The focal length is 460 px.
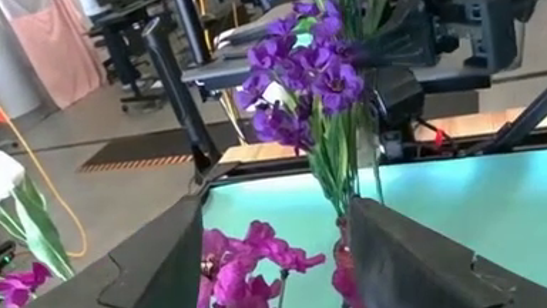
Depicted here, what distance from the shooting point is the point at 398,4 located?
15.32 inches

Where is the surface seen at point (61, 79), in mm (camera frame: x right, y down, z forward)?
(-2615, -921, 5454)

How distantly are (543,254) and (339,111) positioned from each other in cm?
32.4

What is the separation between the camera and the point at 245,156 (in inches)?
39.06

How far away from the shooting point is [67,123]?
4.992 meters

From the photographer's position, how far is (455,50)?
1.245 feet

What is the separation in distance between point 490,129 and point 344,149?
1.416 feet

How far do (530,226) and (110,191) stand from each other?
2950mm

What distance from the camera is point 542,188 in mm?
629

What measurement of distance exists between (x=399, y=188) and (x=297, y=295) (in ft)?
0.765

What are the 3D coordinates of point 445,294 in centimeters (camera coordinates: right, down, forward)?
(2.4, 2.0, 6.9)

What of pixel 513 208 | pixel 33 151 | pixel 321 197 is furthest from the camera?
pixel 33 151

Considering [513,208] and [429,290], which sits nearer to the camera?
[429,290]

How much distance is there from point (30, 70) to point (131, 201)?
3.415 metres

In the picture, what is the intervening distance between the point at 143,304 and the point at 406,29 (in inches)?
14.45

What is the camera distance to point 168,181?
3.002m

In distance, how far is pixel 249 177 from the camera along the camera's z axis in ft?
2.914

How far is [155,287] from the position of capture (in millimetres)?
66

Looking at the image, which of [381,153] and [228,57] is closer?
[381,153]

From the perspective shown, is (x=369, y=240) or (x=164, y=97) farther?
(x=164, y=97)

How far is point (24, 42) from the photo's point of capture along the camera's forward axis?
16.796 ft

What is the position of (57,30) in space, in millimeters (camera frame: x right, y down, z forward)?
(-2629, -1498, 5343)

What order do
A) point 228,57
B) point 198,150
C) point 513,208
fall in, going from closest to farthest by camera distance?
point 513,208 → point 228,57 → point 198,150
